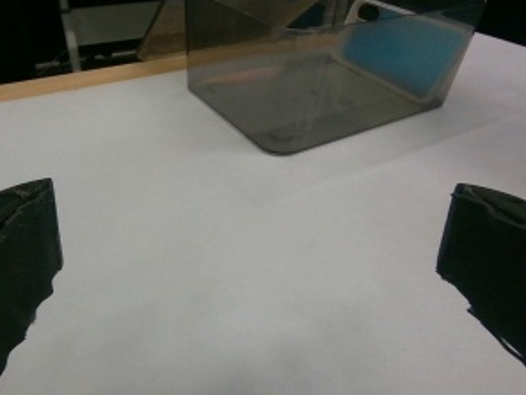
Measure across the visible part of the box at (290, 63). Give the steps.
Physical span: about 26.4 cm
Endpoints: (186, 75), (469, 43)
Apparent span = sqrt((469 - 186)^2 + (75 - 43)^2) = 285 px
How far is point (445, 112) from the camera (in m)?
0.379
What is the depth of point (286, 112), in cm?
28.8
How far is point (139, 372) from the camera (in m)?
0.171
